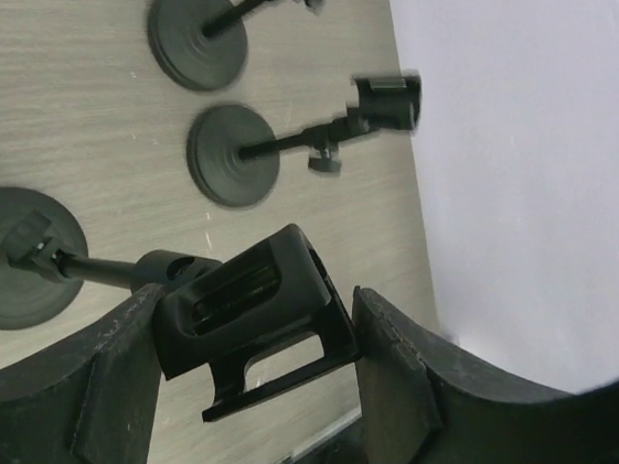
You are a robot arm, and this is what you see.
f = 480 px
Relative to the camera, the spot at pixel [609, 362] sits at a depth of 637 millimetres.
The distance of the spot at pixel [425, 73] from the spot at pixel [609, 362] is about 457 millimetres.
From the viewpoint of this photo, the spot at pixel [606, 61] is 569 millimetres away.
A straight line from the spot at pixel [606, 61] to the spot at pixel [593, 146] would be 95 millimetres long.
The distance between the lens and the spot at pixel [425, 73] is 715 millimetres.
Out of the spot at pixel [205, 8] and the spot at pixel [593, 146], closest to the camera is the spot at pixel [205, 8].
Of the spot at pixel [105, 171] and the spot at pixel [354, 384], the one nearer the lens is the spot at pixel [105, 171].
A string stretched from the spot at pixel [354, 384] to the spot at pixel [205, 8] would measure 480 millimetres.
